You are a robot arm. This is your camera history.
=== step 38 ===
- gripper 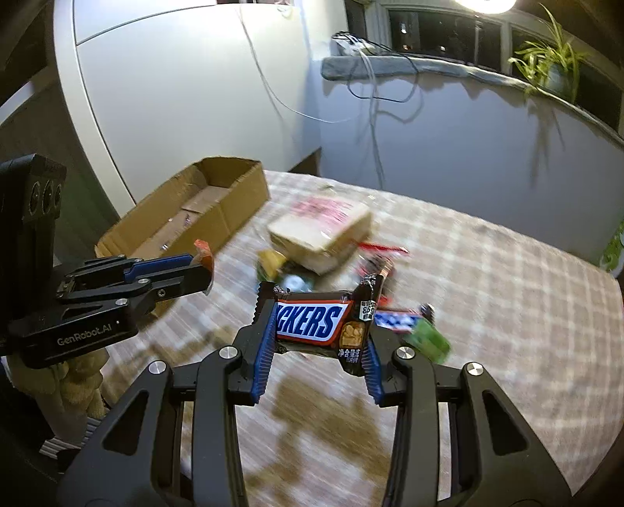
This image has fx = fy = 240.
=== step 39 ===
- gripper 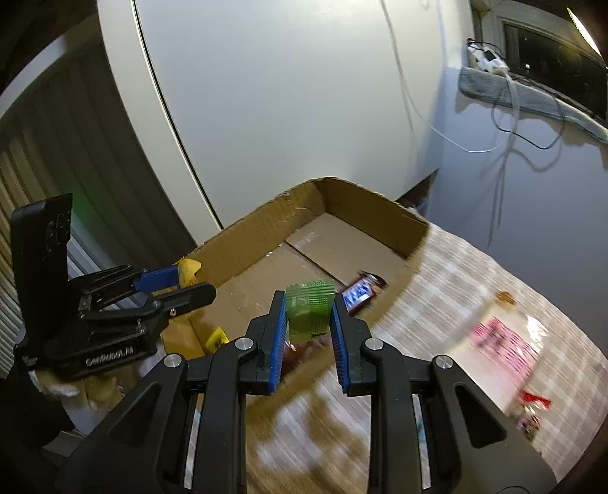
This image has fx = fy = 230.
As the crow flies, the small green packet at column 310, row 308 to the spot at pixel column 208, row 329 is 0.172 m.
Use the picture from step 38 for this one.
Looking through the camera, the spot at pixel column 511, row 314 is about 0.175 m away.
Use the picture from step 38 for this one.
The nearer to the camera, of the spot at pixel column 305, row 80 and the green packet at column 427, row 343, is the green packet at column 427, row 343.
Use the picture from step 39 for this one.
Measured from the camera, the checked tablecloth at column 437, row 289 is 0.219 m away.
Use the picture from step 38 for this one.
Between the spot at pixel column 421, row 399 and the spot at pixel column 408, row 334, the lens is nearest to the spot at pixel column 421, row 399.
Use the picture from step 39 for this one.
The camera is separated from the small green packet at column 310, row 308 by 0.111 m.
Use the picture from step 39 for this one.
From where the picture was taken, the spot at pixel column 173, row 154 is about 0.208 m away.
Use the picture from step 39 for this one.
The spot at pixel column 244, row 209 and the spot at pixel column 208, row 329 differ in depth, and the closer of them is the spot at pixel column 208, row 329.
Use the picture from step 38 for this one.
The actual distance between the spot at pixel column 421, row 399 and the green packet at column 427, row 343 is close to 0.134 m.
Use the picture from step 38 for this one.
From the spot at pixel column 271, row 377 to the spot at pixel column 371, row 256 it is 0.145 m.
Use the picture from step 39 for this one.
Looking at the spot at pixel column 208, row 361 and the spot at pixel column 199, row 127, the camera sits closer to the spot at pixel column 208, row 361.
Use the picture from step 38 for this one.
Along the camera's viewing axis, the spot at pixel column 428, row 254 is 0.249 m out.
